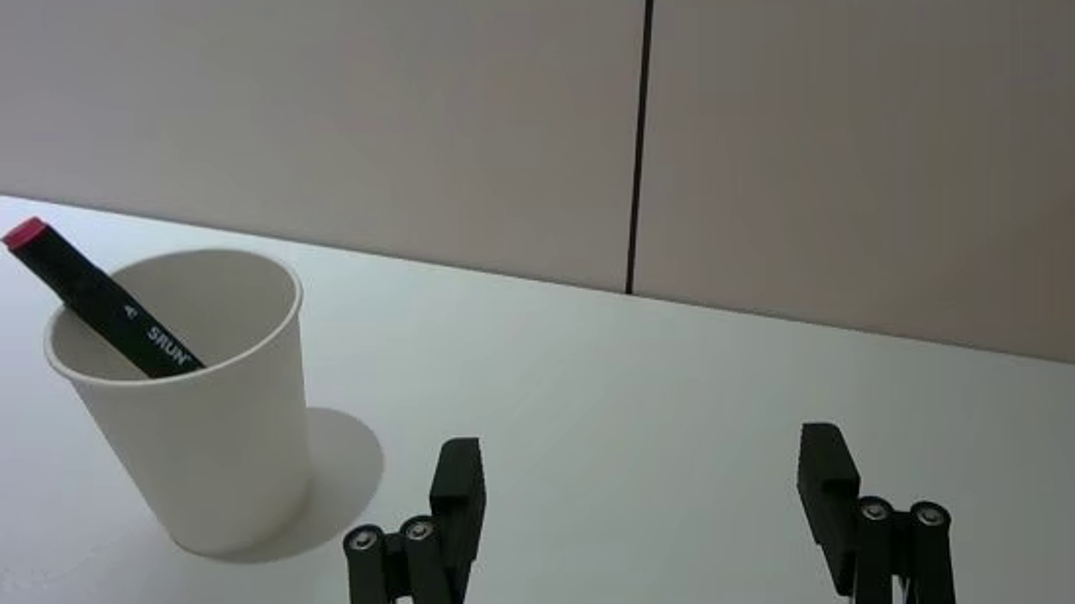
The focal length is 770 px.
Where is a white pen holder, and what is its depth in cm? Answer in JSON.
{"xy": [187, 397], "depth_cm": 30.6}
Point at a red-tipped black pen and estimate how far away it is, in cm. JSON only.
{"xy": [101, 297], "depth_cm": 32.3}
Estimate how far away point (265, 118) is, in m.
0.542
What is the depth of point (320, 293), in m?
0.539
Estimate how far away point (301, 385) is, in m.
0.366
